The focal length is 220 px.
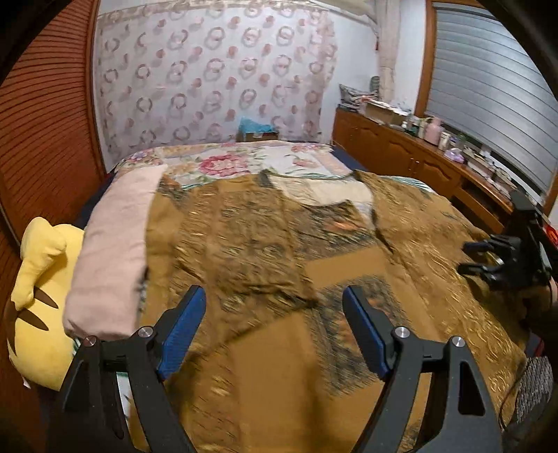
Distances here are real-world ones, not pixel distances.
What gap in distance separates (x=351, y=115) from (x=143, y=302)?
225.0cm

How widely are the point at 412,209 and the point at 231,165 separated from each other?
90.9cm

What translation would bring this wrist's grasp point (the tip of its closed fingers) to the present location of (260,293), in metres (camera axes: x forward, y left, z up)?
(0.050, 0.011, -0.016)

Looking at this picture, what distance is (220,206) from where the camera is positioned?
27.5 cm

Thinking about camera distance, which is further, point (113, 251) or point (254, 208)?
point (254, 208)

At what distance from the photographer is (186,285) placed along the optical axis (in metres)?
0.17

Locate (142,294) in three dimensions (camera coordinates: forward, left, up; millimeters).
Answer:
(158, 114, -52)

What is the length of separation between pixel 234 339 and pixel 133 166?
1.16m

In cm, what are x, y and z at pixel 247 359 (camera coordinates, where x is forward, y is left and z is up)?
(13.7, 1.9, -9.1)

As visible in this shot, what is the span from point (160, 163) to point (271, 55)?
4.705ft

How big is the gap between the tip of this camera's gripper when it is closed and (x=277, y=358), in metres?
0.06

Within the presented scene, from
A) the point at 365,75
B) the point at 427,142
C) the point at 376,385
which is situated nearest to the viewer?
the point at 376,385

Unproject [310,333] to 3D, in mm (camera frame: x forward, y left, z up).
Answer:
(157, -29, -79)

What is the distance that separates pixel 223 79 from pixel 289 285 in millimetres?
1964

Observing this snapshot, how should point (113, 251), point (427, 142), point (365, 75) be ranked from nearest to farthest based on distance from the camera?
point (113, 251)
point (427, 142)
point (365, 75)

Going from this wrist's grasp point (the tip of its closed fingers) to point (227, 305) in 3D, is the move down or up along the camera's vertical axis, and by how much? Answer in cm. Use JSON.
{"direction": "down", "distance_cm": 2.4}

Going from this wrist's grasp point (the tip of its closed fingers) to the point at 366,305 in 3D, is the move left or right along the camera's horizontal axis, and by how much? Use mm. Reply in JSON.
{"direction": "right", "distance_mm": 39}

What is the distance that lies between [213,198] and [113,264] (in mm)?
162

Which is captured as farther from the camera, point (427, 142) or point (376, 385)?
point (427, 142)

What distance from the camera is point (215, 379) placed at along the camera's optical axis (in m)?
0.12

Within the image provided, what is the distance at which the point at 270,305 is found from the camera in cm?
17.4

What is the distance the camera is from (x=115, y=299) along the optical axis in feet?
0.45

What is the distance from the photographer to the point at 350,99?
1770mm

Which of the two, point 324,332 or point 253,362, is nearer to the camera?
point 253,362

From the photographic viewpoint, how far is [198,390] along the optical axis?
11.2 centimetres

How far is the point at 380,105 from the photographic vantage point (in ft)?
4.63

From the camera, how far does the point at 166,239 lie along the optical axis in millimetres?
194
